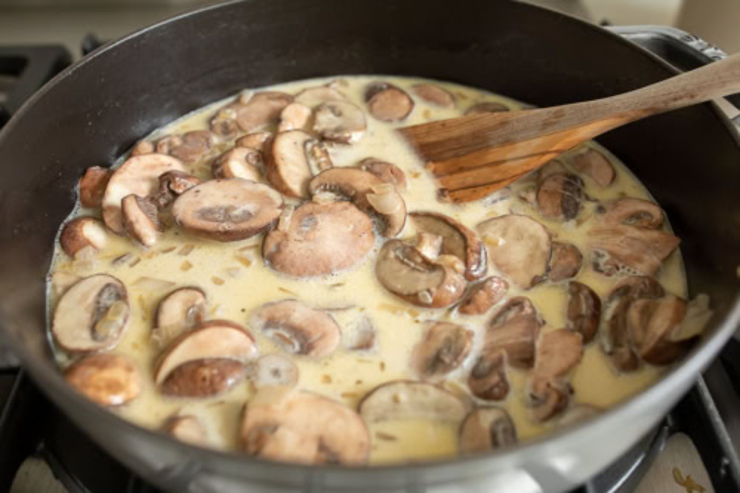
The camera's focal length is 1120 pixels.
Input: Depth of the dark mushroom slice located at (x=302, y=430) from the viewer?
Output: 39.1 centimeters
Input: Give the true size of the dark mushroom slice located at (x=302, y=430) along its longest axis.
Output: 4.5 centimeters
